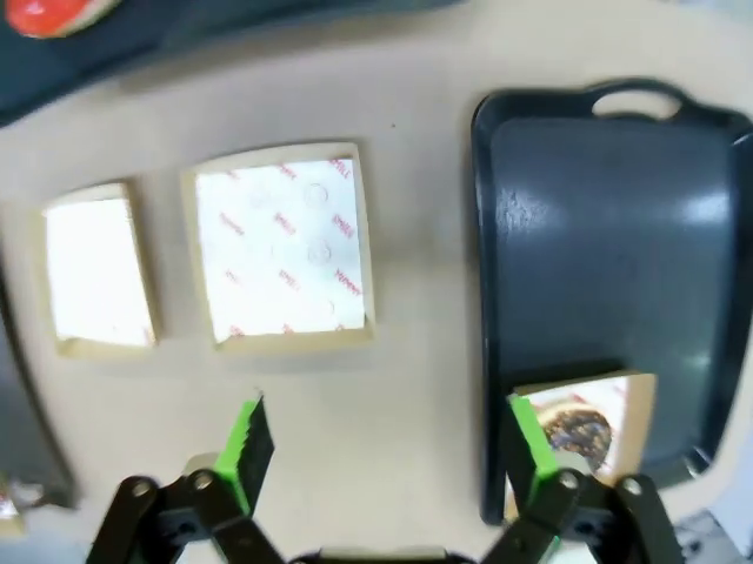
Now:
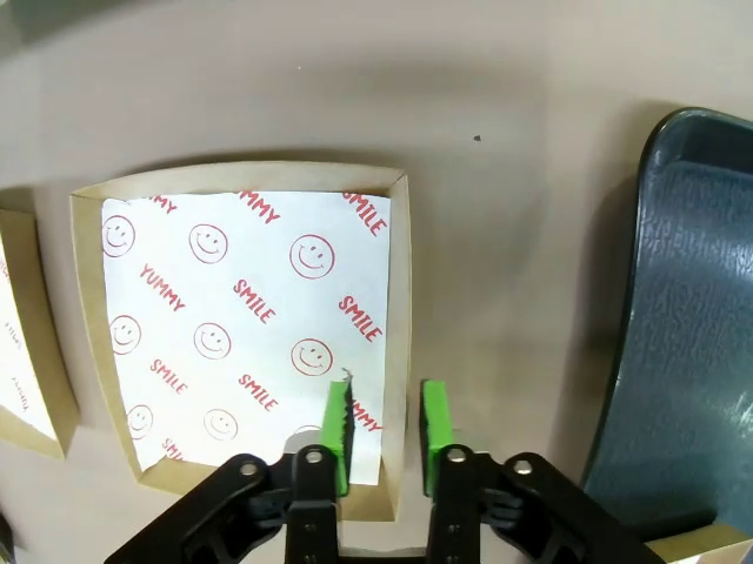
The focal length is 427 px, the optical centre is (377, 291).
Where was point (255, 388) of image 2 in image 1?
[288, 279]
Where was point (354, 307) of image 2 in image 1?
[340, 219]
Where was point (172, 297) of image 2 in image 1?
[236, 228]
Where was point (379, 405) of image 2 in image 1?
[359, 280]
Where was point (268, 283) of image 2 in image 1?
[293, 213]
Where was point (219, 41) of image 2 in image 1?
[255, 87]
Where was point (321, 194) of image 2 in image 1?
[318, 161]
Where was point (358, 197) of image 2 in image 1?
[336, 161]
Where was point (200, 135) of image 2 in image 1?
[250, 138]
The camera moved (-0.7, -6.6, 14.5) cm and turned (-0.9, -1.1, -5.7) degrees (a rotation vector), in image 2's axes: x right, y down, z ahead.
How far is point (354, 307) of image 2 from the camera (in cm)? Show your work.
Match in image 1: (340, 219)
Lens distortion: small
With the camera's turn undone = (340, 219) rotated by (0.9, 1.1, 5.7) degrees = (356, 209)
Parallax in y = 209 − 307 = -98 px
Pixels from centre = 209 − 291 = -82 px
Depth = (focal length × move down − pixels from centre × move ahead) ÷ parallax = (427 × (-6.6) − (-82) × 14.5) ÷ (-98) = (-2818.2 − (-1189)) ÷ (-98) = -1629.2 ÷ (-98) = 16.6 cm
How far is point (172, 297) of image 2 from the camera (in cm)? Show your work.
Match in image 1: (236, 228)
Lens distortion: too large to triangulate
Depth ≈ 17.1 cm
